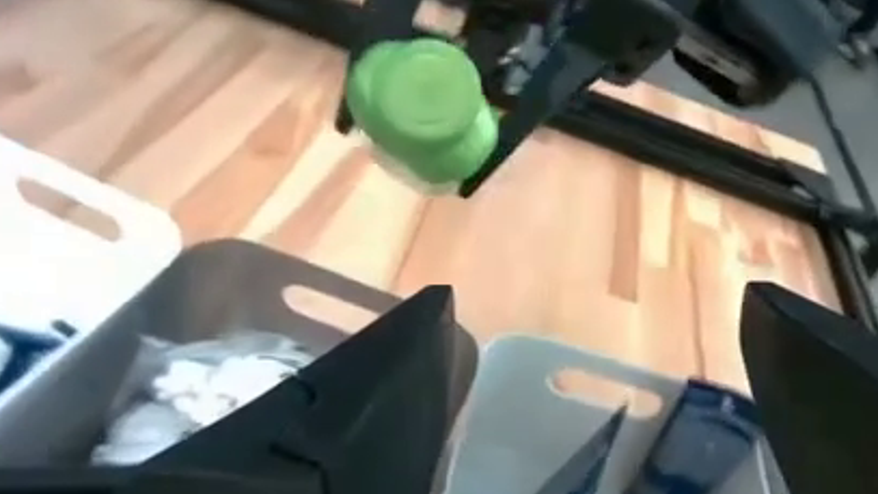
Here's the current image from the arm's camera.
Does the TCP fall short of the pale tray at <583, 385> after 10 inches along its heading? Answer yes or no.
no
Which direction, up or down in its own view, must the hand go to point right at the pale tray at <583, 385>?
down
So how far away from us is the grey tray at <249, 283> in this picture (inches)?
about 12.7 inches
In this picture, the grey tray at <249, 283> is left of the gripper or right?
left
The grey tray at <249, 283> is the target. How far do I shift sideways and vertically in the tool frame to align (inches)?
left 5.8 inches, then down 3.6 inches
